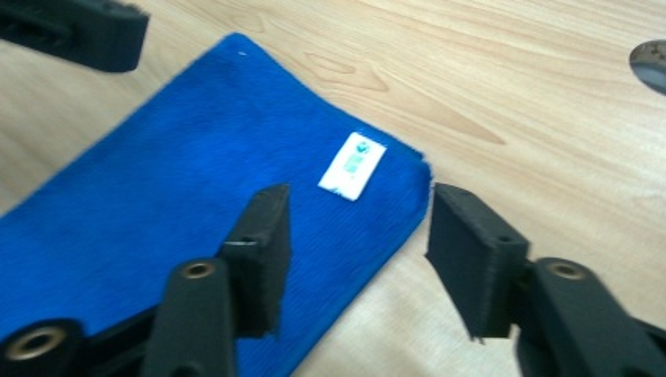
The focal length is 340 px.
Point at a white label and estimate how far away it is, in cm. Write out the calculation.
Location: (358, 154)
Edges: (335, 157), (369, 177)
Size in the image = √((369 - 335)² + (177 - 157)²) = 39 px
Real size ≈ 2.1 cm
Distance from the camera = focal length × real size / size in the image = 340 × 2.1 / 39 = 18.3 cm
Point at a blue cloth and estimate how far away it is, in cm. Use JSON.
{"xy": [234, 132], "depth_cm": 19.2}
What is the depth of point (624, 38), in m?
0.213
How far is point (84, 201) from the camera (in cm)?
17.8
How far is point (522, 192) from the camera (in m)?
0.168
